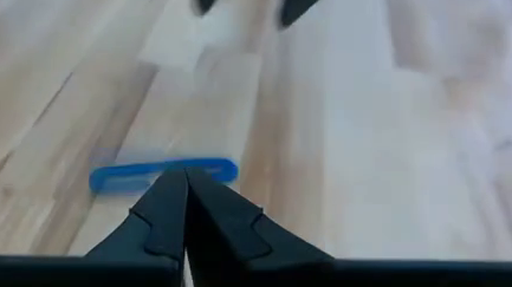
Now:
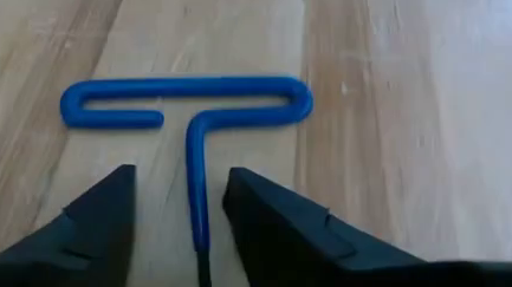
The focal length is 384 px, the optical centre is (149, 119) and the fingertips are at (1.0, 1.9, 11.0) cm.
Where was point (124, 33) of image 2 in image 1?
[138, 129]
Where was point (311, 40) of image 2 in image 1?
[251, 139]
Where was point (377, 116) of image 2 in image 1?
[285, 185]
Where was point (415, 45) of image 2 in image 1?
[314, 147]
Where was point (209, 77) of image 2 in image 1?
[186, 159]
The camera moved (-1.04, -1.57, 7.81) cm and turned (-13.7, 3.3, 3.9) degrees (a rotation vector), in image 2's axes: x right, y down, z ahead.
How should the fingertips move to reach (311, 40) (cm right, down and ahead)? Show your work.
Same point in image 1: (251, 139)
Lens distortion: small
Corrected for the turn = (251, 139) rotated by (13.7, -3.3, -3.9) degrees = (227, 40)
Shift in x = 227 − 311 = -84 px
Pixels from centre = 227 − 149 = 78 px
Depth = (focal length × move right − pixels from centre × move ahead) / shift = (384 × (-1.04) − 78 × 7.81) / (-84) = (-399.36 − 609.18) / (-84) = -1008.54 / (-84) = 12.0 cm
Right of the camera = (x − centre x) × depth / focal length = (311 − 149) × 12.0 / 384 = 5.1 cm
Down from the camera = (y − centre y) × depth / focal length = (40 − 119) × 12.0 / 384 = -2.5 cm
From the fingertips = (right, down, depth) − fingertips = (5.1, -2.5, 12.0) − (1.0, 1.9, 11.0) = (4.1, -4.4, 1.0) cm
Between the fingers? no
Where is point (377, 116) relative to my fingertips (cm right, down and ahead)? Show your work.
Same point in image 1: (285, 185)
Lens distortion: small
Corrected for the turn = (285, 185) rotated by (13.7, -3.3, -3.9) degrees = (260, 84)
Shift in x = 260 − 377 = -117 px
Pixels from centre = 260 − 149 = 111 px
Depth = (focal length × move right − pixels from centre × move ahead) / shift = (384 × (-1.04) − 111 × 7.81) / (-117) = (-399.36 − 866.91) / (-117) = -1266.27 / (-117) = 10.8 cm
Right of the camera = (x − centre x) × depth / focal length = (377 − 149) × 10.8 / 384 = 6.4 cm
Down from the camera = (y − centre y) × depth / focal length = (116 − 119) × 10.8 / 384 = -0.1 cm
From the fingertips = (right, down, depth) − fingertips = (6.4, -0.1, 10.8) − (1.0, 1.9, 11.0) = (5.4, -2.0, -0.2) cm
Between the fingers? no
